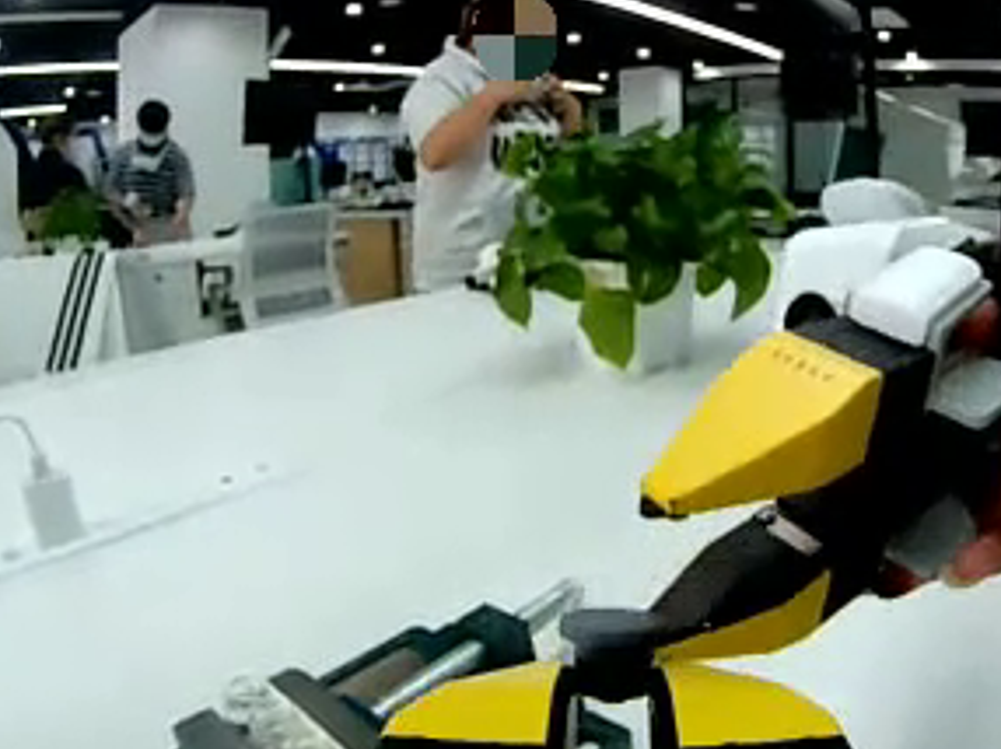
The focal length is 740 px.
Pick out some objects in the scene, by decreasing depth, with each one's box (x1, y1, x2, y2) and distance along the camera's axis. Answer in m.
- gray mesh office chair: [238, 206, 343, 329]; 2.999 m
- green potted plant: [494, 116, 788, 371]; 0.765 m
- white charger: [21, 452, 84, 553]; 0.407 m

